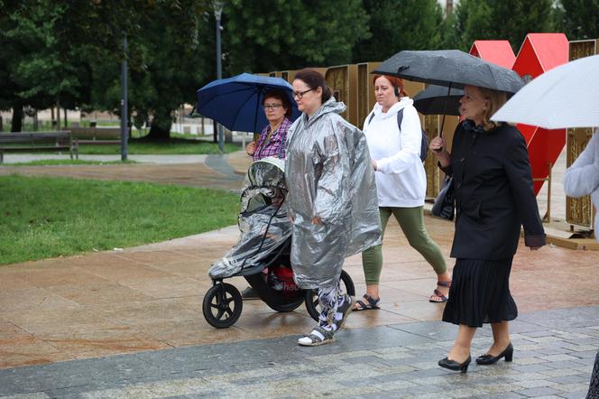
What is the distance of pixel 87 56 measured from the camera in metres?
59.4

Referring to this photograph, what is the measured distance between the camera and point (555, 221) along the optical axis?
20.3 metres

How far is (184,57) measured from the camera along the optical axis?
2439 inches

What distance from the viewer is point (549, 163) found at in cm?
1991

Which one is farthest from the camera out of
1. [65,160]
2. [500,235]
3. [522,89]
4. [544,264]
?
[65,160]

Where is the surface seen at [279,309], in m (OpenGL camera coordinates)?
(-0.15, -0.82, -11.08)

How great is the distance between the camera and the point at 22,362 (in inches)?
355

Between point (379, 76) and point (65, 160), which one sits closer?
point (379, 76)

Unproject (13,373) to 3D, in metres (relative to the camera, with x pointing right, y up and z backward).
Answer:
(-1.67, -1.01, -8.63)

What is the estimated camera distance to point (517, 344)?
985cm

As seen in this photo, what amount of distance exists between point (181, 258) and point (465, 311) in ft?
23.3

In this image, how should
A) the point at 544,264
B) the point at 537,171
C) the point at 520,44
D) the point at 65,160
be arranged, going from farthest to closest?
1. the point at 520,44
2. the point at 65,160
3. the point at 537,171
4. the point at 544,264

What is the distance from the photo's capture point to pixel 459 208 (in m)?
8.91

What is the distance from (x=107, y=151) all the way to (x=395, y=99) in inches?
1704

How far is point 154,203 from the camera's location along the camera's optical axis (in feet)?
78.0

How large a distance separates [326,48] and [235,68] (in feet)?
13.7

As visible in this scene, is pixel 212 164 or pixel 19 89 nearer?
pixel 212 164

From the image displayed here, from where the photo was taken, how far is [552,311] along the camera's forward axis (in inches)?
451

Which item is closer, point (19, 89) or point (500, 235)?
point (500, 235)

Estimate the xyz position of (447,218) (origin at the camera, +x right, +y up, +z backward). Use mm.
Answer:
(967, -120, -9626)

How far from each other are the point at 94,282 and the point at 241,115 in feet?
6.97

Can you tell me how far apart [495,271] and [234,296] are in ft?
8.51

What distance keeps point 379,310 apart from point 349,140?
220cm
